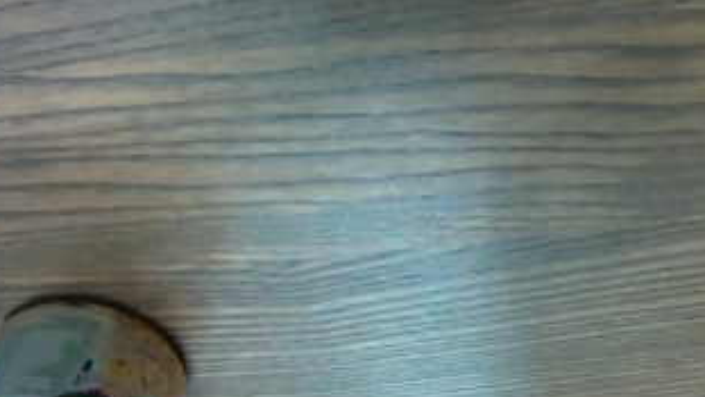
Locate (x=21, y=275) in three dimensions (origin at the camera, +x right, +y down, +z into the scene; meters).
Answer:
(-0.105, 0.024, 0.258)

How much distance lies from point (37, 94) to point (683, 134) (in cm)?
18.5

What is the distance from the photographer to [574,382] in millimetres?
262

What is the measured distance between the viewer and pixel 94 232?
245 mm

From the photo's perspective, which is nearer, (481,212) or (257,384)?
(481,212)

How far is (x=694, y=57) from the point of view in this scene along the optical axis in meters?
0.190

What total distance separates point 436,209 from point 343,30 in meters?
0.063

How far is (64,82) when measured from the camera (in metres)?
0.217

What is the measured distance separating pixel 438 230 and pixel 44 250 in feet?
0.410

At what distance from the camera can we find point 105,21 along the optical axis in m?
0.205

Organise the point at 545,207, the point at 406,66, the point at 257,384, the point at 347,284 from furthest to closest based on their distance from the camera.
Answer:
the point at 257,384
the point at 347,284
the point at 545,207
the point at 406,66

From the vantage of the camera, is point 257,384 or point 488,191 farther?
point 257,384

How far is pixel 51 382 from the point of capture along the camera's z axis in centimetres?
22.9

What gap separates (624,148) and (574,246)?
3.8 cm

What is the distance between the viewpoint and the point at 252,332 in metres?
0.262

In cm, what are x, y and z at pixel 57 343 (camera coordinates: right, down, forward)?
(-8.8, 4.4, 24.2)

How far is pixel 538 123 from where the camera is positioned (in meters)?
0.207

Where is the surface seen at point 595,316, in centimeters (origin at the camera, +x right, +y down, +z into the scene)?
(8.3, 4.1, 24.4)

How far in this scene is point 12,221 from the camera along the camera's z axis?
0.246 meters

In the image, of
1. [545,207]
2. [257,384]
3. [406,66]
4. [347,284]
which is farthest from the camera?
[257,384]

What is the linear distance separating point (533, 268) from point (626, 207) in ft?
0.120

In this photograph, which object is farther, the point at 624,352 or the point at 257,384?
the point at 257,384

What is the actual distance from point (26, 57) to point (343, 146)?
0.291 feet
